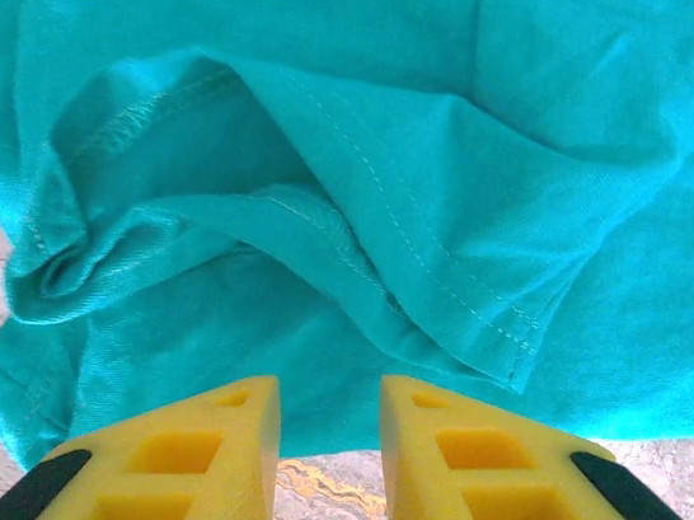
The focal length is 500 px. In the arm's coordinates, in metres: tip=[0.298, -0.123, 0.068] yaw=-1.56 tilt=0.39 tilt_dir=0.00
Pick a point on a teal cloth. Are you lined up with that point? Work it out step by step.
Teal cloth: at (328, 150)
Spot straight below the gripper: (328, 345)
Gap right in the image ≈ 0.000 m
Gap up in the image ≈ 0.047 m
Image right, in the arm's axes = (cos(yaw), sin(yaw)) = (cos(-1.56), sin(-1.56)) = (0.011, -1.000)
Image up, in the arm's axes = (-sin(yaw), cos(yaw)) = (1.000, 0.011)
Move = gap right · image right + gap up · image up = 0.000 · (0.011, -1.000) + 0.047 · (1.000, 0.011) = (0.047, 0.001) m
New position = tip + move = (0.298, -0.123) + (0.047, 0.001) = (0.345, -0.122) m
Distance to move = √(0.047² + 0.001²) = 0.047 m
Lined up (within 0.02 m)? 0.047 ≥ 0.02, so no
